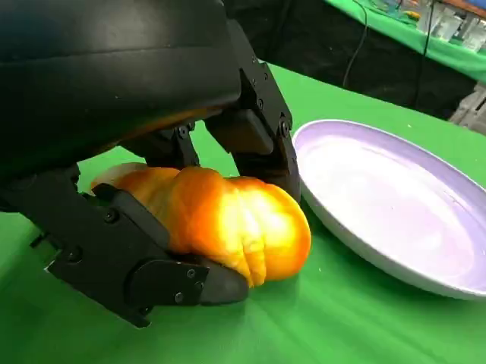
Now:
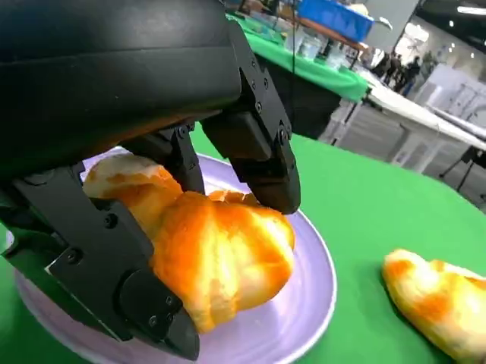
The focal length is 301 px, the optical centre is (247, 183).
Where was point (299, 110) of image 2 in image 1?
[424, 95]
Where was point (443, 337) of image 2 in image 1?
out of view
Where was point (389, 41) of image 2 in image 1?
out of view
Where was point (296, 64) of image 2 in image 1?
[429, 45]
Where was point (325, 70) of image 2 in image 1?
[462, 52]
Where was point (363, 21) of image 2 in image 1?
out of view
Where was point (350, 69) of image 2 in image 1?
out of view
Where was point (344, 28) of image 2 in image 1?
out of view
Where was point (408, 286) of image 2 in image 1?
out of view
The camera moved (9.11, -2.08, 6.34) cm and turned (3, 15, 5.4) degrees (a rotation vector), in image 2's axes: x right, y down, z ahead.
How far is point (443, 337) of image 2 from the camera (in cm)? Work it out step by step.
Match in image 1: out of view, so can't triangulate
Depth ≈ 19.6 cm
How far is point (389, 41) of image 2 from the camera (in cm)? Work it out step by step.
Match in image 1: out of view, so can't triangulate
Depth ≈ 108.7 cm
